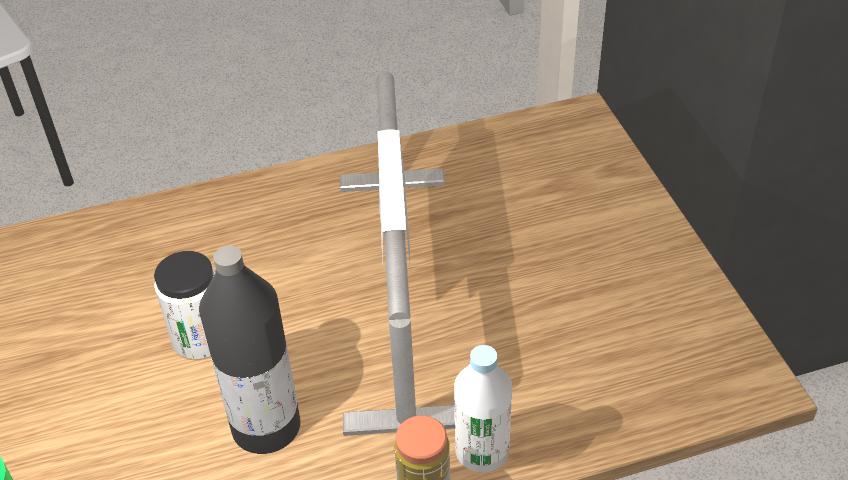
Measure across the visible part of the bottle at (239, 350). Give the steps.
Physical size ≈ 8.4 cm
Opposite edges: (211, 356), (285, 342)
Size in the image = sqrt((285 - 211)^2 + (356 - 342)^2) = 75 px
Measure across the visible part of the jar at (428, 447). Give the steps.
Physical size ≈ 6.1 cm
Opposite edges: (394, 447), (449, 447)
Size in the image = 449 - 394 = 55 px
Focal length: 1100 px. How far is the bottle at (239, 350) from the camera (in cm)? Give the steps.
Depth = focal length * physical size / size in the image = 1100 * 8.4 / 75 = 123.2 cm
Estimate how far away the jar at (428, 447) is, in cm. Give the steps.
Depth = focal length * physical size / size in the image = 1100 * 6.1 / 55 = 122.0 cm
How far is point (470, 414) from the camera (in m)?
1.262
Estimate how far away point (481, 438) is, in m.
1.290
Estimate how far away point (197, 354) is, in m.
1.462
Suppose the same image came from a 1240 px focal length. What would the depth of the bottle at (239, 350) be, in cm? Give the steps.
Depth = focal length * physical size / size in the image = 1240 * 8.4 / 75 = 138.9 cm
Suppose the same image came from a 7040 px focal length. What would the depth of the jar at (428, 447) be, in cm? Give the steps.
Depth = focal length * physical size / size in the image = 7040 * 6.1 / 55 = 780.8 cm
